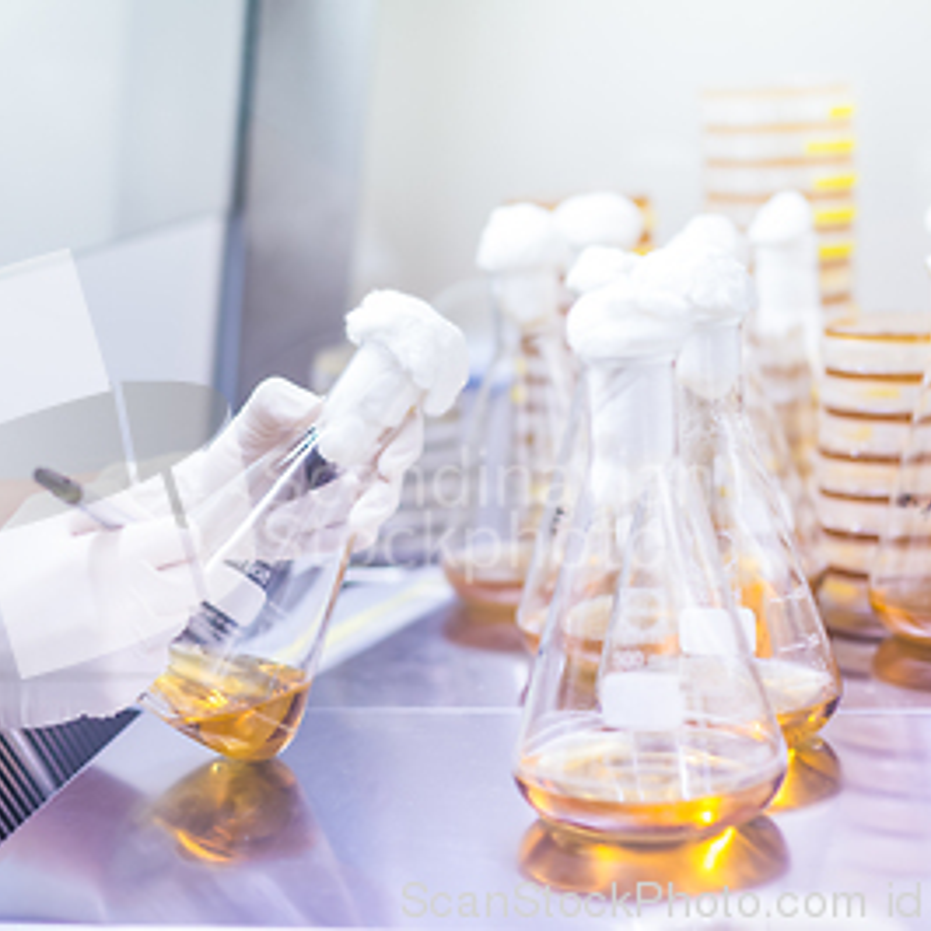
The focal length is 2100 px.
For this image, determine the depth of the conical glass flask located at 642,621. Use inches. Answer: 31.1
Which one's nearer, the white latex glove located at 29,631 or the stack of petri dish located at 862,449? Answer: white latex glove
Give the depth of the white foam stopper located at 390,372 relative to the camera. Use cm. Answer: 81.6
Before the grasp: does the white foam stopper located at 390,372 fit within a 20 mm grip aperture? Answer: Nope.
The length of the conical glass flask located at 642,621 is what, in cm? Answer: 20.7
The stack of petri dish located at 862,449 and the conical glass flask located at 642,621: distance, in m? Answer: 0.304
